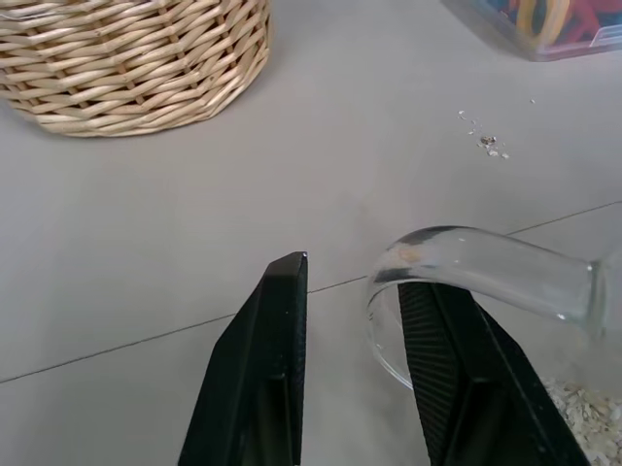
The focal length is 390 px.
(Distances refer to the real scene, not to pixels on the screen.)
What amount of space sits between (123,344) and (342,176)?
12.9 centimetres

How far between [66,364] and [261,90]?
0.192m

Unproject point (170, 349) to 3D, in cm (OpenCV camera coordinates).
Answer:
(-5.5, 4.5, 15.0)

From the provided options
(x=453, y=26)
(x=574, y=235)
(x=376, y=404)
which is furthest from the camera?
(x=453, y=26)

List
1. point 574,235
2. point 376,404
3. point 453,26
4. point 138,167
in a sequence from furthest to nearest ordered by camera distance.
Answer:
point 453,26
point 138,167
point 574,235
point 376,404

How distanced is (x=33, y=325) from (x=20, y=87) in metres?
0.141

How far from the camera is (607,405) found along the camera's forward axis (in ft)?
0.447

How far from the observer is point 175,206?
19.6 cm

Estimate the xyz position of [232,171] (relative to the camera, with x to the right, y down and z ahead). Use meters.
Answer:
(-0.043, -0.035, 0.209)

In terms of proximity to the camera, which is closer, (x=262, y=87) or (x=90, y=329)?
(x=90, y=329)

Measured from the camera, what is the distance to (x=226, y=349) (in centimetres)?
6.9

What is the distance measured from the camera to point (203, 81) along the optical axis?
0.749 feet

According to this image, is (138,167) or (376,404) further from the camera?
(138,167)

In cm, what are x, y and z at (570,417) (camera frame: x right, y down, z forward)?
(9.0, 6.4, 13.1)

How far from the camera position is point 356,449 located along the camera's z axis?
0.125 meters

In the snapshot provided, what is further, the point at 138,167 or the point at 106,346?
the point at 138,167

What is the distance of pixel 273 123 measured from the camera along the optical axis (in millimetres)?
232

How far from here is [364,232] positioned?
180mm

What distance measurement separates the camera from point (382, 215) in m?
0.186

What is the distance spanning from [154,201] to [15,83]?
0.108 meters

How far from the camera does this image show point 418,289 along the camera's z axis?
8.1 centimetres

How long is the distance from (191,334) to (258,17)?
0.201 meters

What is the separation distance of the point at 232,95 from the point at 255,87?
1.8 centimetres
